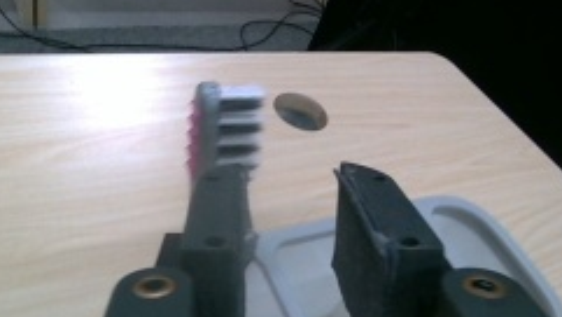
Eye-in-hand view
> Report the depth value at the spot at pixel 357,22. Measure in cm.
approximately 151.3 centimetres
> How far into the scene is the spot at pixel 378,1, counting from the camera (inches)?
approximately 56.6 inches
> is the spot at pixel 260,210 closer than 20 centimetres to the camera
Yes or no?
no
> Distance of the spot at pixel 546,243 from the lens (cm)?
approximately 42.5 centimetres
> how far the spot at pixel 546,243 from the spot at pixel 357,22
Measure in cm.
approximately 118.5 centimetres
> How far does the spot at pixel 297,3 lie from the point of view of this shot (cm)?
approximately 214.0 centimetres
